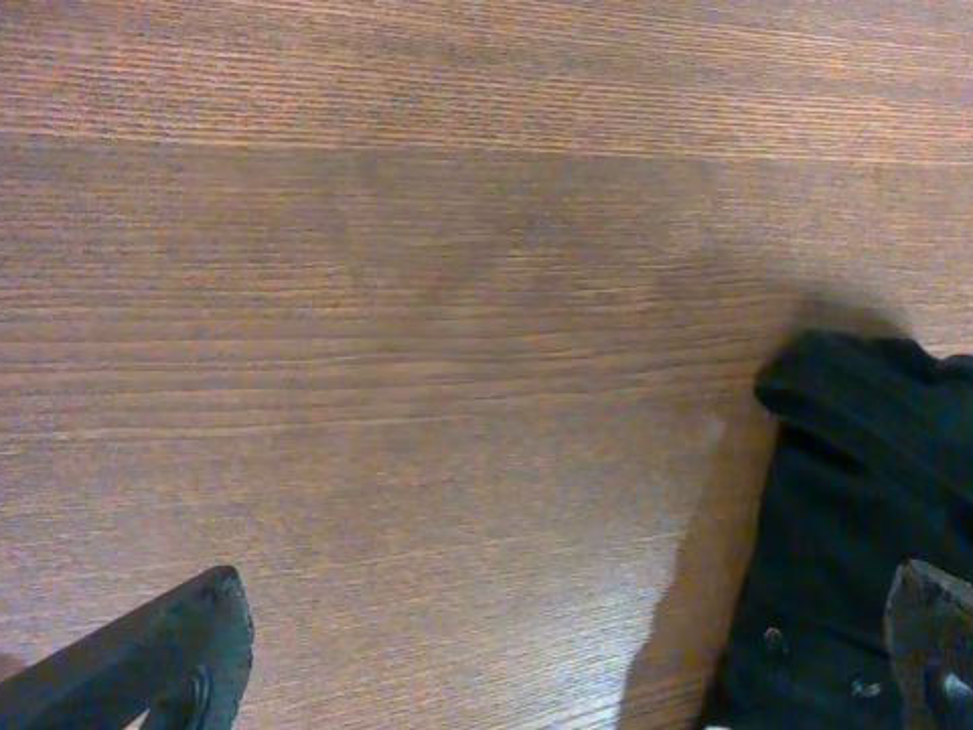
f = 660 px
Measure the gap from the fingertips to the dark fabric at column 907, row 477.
Approximately 21.6 centimeters.
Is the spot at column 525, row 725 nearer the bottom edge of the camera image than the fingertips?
Yes.
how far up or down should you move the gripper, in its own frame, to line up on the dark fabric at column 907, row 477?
8.4 centimeters down.
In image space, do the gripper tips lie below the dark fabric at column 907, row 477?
Yes.
